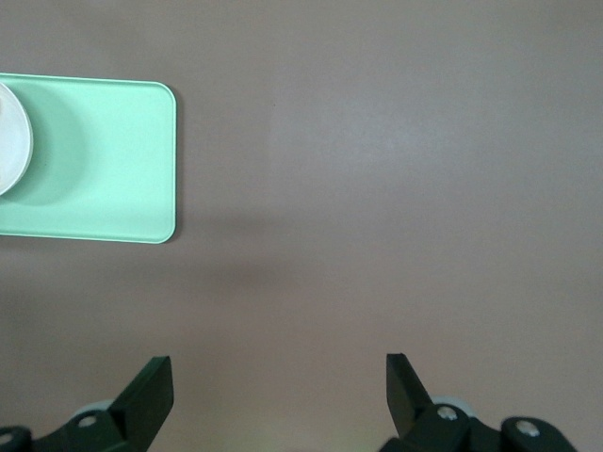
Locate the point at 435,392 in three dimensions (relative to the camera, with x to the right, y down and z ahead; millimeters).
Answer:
(243, 304, 668)

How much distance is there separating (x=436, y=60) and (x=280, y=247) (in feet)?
1.30

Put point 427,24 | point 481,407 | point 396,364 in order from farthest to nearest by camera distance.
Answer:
1. point 481,407
2. point 427,24
3. point 396,364

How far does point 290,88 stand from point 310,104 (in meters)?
0.04

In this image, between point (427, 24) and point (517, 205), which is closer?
point (427, 24)

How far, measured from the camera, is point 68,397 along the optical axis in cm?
68.4

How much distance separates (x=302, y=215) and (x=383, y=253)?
15.5cm

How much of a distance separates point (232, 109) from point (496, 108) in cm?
42.9

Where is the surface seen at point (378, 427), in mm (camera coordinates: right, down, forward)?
(140, 376, 681)

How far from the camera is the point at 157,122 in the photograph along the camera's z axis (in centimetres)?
59.8

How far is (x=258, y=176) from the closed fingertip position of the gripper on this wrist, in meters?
0.48

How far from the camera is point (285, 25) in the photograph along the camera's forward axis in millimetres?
573

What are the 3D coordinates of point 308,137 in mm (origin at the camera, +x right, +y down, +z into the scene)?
(8, -149, 600)

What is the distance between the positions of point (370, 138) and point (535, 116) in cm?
27.0

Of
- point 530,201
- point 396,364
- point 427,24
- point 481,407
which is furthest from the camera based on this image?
point 481,407

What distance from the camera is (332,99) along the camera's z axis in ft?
1.94

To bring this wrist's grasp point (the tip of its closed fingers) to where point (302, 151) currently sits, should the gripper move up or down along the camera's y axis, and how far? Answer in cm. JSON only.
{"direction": "up", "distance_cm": 18.6}

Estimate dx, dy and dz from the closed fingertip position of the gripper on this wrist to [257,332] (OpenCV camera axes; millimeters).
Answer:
(-72, 130, 492)

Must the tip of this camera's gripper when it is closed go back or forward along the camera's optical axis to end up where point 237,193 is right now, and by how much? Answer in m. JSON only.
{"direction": "forward", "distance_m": 0.454}

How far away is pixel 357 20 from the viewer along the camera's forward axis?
570 mm

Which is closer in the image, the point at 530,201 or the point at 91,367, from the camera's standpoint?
the point at 530,201

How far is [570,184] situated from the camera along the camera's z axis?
60.3 cm

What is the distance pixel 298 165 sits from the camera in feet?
2.00

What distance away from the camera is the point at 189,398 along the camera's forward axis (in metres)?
0.68

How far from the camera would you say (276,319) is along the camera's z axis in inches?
25.65

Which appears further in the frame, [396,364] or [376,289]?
[376,289]

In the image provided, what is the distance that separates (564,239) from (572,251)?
26 millimetres
